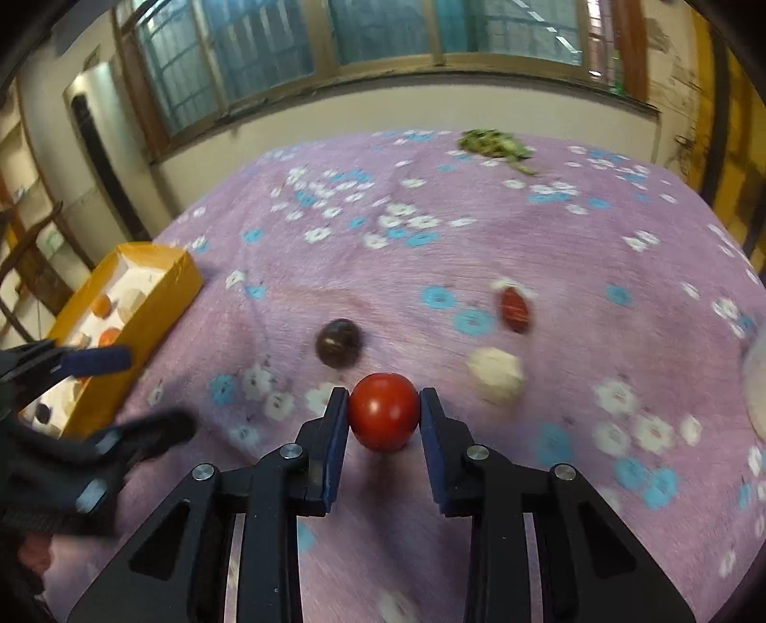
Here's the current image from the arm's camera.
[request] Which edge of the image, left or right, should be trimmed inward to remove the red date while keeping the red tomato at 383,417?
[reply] right
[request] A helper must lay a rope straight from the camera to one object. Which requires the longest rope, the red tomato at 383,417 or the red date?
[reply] the red date
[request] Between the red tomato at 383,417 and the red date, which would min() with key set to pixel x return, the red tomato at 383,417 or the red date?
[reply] the red tomato
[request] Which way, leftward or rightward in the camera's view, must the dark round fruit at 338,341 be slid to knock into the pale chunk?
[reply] rightward
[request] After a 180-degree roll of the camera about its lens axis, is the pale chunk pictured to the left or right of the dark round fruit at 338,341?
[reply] left
